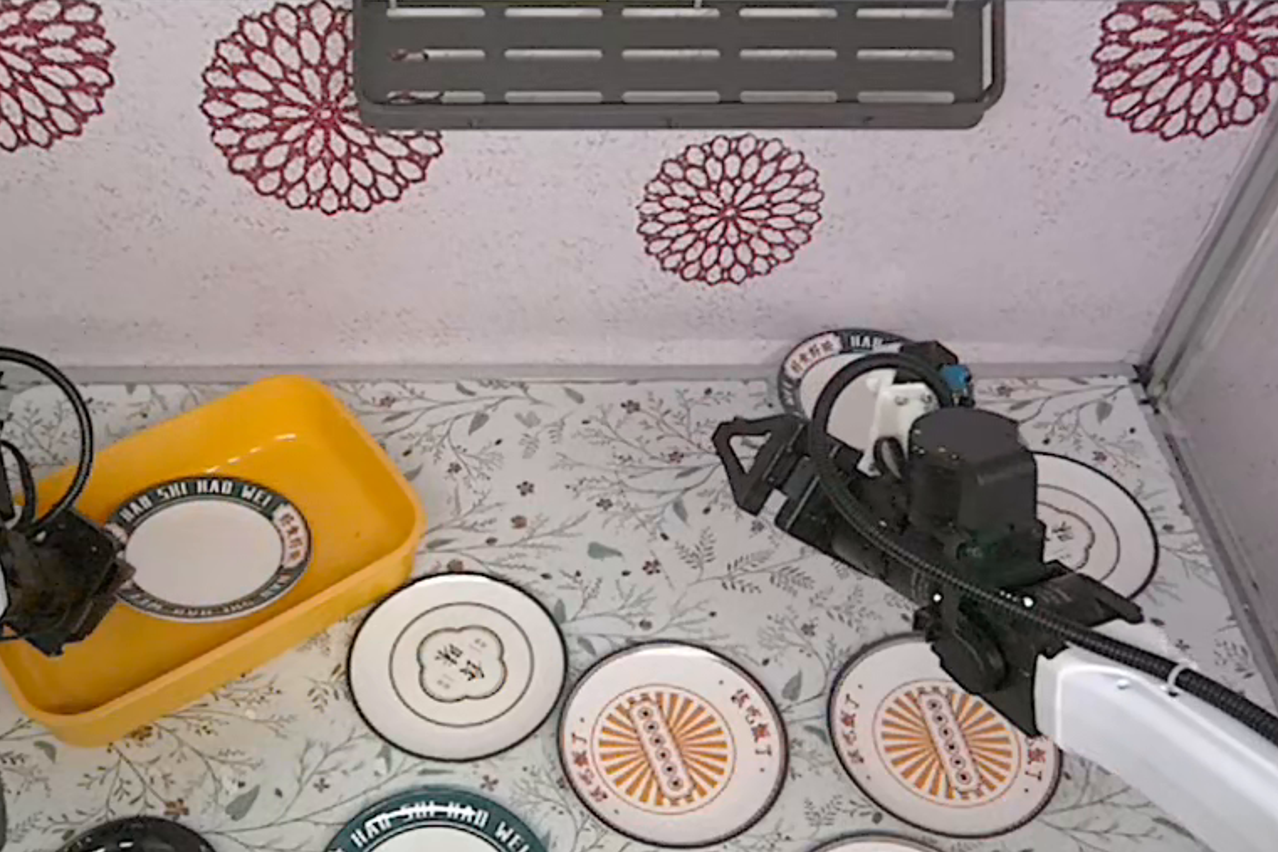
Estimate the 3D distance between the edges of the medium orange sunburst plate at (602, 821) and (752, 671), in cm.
17.5
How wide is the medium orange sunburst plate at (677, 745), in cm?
17.3
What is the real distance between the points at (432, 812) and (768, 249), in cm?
61.7
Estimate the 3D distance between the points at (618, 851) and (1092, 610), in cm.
42.0
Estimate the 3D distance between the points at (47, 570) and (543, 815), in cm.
40.5
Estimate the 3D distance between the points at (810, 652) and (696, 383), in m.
0.326
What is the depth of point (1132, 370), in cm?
127.7
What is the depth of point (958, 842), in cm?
93.1
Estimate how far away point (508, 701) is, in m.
1.006
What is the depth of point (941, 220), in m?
1.168
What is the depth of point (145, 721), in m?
0.995
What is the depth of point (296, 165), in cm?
111.1
